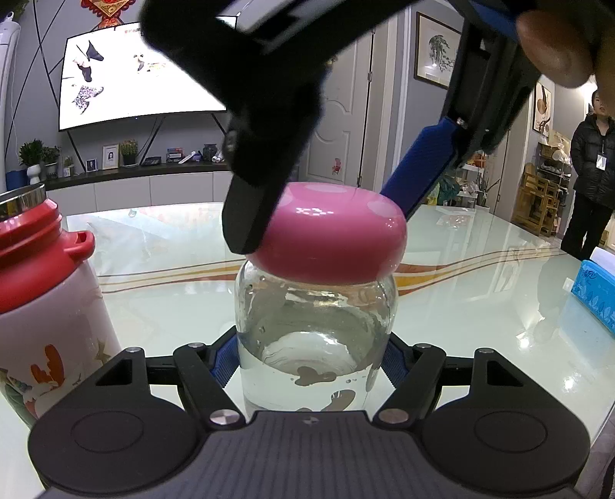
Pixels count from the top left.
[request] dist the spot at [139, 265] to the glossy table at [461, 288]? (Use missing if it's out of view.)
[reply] 39.5 centimeters
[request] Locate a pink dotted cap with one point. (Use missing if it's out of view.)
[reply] [334, 238]
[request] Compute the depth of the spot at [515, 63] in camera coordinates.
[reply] 6.7 centimeters
